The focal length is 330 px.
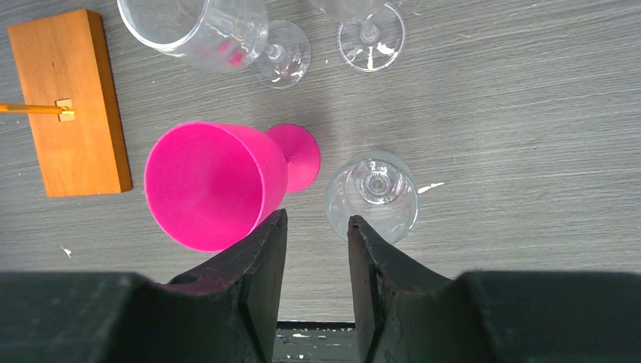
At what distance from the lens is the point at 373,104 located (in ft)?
1.076

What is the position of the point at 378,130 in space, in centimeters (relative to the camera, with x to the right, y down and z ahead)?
(5.7, -5.3, 33.2)

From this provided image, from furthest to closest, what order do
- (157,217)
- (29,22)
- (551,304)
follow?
1. (29,22)
2. (157,217)
3. (551,304)

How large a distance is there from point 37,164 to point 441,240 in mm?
534

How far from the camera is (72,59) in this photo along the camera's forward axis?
379 millimetres

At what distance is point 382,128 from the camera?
0.330 metres

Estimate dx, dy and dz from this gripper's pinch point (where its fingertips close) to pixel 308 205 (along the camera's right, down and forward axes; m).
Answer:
(-0.012, 0.008, 0.214)

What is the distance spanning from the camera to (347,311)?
14.75 inches

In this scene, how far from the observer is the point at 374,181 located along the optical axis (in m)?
0.227

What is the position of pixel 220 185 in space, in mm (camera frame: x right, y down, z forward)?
(-83, 3, 266)

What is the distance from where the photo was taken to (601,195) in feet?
0.970

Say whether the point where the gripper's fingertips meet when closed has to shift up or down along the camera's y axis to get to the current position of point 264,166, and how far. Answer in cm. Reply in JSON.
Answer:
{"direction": "up", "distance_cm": 2.6}

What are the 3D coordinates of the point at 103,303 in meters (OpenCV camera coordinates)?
(-0.022, 0.012, 0.033)

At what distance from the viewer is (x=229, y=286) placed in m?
0.064

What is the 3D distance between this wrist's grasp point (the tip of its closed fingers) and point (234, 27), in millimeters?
127

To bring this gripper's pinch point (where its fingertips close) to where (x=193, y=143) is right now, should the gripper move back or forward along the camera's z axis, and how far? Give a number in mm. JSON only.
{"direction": "forward", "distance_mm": 72}

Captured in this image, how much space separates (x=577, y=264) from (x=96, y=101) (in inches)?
21.45

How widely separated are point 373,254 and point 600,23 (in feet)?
1.063

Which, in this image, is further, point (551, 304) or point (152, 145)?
point (152, 145)

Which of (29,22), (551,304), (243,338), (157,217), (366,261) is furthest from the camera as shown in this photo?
(29,22)

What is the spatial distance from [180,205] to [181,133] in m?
0.055

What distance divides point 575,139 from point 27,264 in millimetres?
715

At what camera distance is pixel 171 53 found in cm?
18.2

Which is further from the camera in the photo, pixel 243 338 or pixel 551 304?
pixel 243 338

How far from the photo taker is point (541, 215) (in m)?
0.310

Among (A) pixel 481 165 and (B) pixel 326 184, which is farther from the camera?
(B) pixel 326 184

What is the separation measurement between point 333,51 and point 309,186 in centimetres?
14.2
